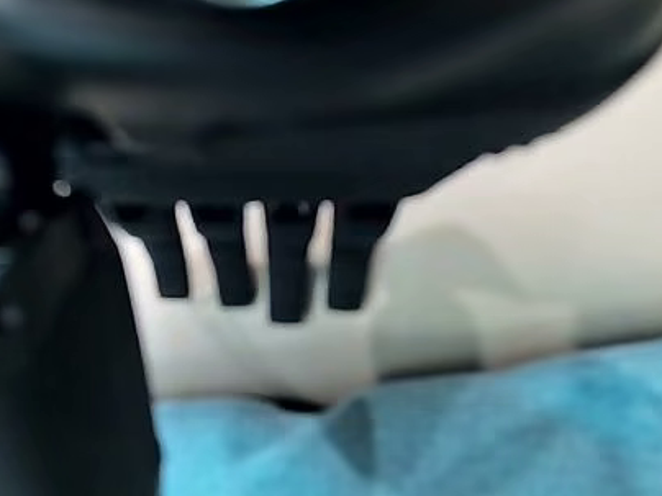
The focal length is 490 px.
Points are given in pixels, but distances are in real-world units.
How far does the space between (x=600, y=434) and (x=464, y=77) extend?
0.580 feet

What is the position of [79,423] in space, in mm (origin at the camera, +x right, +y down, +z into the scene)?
(-28, 20, 51)

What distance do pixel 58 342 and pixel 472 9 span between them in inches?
2.21

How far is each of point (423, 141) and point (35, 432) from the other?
0.05m

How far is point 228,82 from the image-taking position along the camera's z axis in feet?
0.18

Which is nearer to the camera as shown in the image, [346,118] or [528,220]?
[346,118]

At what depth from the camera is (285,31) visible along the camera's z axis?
0.180 ft

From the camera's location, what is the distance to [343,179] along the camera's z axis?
0.259ft

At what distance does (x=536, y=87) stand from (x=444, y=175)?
0.055 ft

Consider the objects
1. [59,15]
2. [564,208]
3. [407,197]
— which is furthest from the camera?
[564,208]

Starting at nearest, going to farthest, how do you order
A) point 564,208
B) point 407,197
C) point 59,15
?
point 59,15, point 407,197, point 564,208

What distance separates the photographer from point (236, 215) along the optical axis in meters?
0.09

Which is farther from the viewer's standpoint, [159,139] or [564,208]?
[564,208]

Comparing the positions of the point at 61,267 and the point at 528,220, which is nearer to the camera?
the point at 61,267

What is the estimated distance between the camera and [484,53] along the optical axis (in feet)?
0.18

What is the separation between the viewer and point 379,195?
0.273ft

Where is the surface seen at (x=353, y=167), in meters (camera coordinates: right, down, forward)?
(0.003, -0.011, 0.072)

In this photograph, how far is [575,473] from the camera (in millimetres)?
188

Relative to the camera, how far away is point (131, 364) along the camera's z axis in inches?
2.37

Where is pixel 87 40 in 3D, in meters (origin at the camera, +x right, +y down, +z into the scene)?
(-0.023, -0.019, 0.047)

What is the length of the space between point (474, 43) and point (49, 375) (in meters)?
0.05

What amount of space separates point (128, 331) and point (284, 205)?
1.59 inches

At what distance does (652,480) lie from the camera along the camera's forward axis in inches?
7.34
